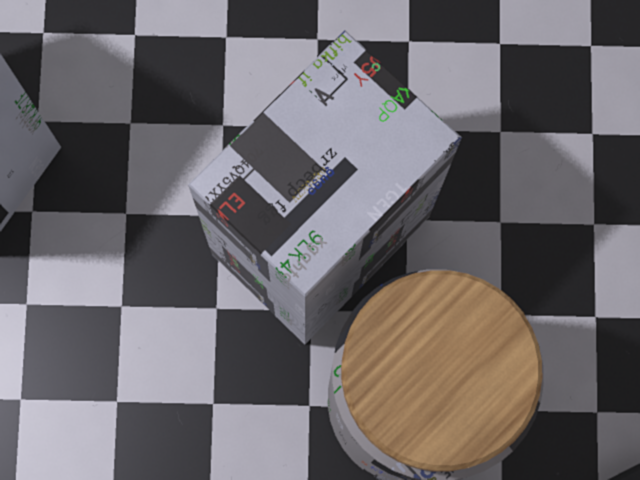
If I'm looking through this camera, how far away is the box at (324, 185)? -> 23 in.
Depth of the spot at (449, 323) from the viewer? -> 23 in.
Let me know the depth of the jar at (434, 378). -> 23 in.
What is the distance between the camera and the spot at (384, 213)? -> 23 in.
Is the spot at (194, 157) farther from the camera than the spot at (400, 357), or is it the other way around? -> The spot at (194, 157).
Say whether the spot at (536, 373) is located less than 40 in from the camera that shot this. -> Yes.
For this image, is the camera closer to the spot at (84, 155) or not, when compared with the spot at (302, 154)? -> No.
